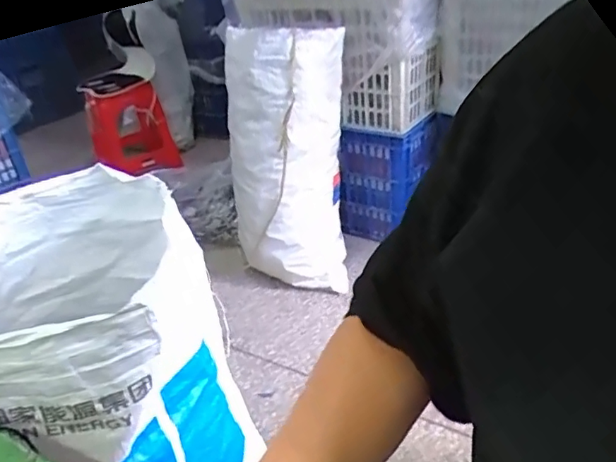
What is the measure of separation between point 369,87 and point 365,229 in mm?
554

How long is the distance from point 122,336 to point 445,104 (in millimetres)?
1473

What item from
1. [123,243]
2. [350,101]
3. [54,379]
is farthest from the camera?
[350,101]

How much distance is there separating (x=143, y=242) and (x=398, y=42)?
0.987 m

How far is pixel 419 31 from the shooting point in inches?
57.18

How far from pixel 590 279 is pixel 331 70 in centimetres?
138.1

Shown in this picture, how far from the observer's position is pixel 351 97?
165.8 centimetres

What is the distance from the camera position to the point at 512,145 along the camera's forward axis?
10.04 inches

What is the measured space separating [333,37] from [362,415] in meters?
1.352

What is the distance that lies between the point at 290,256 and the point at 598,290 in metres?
1.430

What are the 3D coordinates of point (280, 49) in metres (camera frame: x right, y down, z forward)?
(-0.071, -0.473, 1.388)

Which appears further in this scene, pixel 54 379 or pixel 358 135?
pixel 358 135

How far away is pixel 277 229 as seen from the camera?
5.321 ft

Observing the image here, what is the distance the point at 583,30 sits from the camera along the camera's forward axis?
0.239m

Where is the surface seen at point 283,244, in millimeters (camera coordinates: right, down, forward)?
(-75, 43, 1652)

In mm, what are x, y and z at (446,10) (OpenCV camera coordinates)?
(420, -668, 1615)

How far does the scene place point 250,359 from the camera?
4.922 feet

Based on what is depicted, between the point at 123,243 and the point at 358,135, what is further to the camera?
the point at 358,135

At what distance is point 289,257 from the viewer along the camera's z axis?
1.670 m

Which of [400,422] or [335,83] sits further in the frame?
[335,83]

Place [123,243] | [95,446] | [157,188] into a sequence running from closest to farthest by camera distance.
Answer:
[95,446], [157,188], [123,243]

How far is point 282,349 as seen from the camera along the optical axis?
59.76 inches

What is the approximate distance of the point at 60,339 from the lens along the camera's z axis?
0.505 meters
